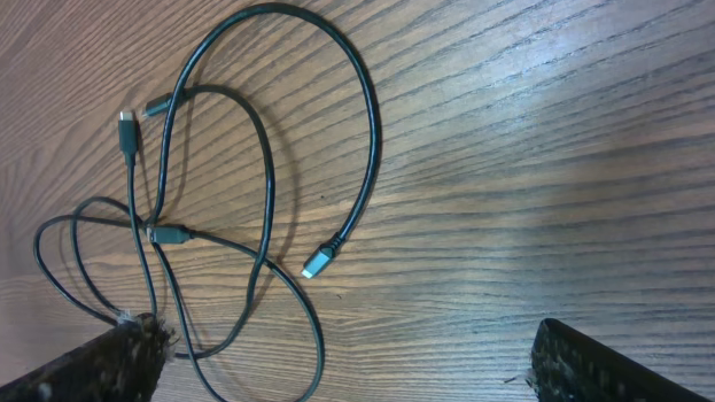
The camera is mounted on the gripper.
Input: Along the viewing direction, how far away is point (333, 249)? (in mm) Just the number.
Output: 219
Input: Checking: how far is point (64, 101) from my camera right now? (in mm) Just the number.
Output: 322
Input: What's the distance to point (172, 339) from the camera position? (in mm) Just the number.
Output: 334
